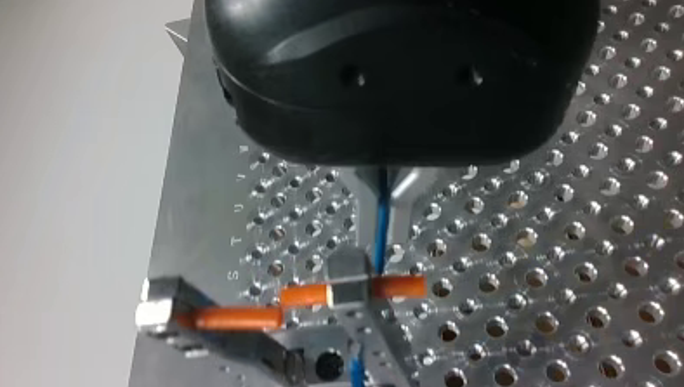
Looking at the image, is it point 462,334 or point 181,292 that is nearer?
point 181,292

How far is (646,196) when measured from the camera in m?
0.236

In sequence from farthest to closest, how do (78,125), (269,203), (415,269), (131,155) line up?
(78,125), (131,155), (269,203), (415,269)

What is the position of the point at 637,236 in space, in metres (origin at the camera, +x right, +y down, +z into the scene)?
(0.127, 0.019, 0.228)

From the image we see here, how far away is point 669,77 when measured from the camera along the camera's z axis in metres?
0.264

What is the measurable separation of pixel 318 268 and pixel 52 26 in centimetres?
37.6

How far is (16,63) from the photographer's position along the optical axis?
0.456 m

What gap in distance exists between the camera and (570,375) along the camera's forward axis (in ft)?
0.683

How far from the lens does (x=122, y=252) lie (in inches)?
11.89

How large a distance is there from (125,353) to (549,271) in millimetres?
211

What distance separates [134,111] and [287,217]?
0.162 metres

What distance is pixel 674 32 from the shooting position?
27.7cm

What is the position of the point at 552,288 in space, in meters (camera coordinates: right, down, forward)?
(0.090, 0.041, 0.226)

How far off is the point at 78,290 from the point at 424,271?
0.636 ft

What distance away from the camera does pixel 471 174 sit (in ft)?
0.865

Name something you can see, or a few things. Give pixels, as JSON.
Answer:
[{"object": "cable", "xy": [381, 217]}]

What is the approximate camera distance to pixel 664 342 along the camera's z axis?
0.205 meters

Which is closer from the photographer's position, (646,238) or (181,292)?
(181,292)
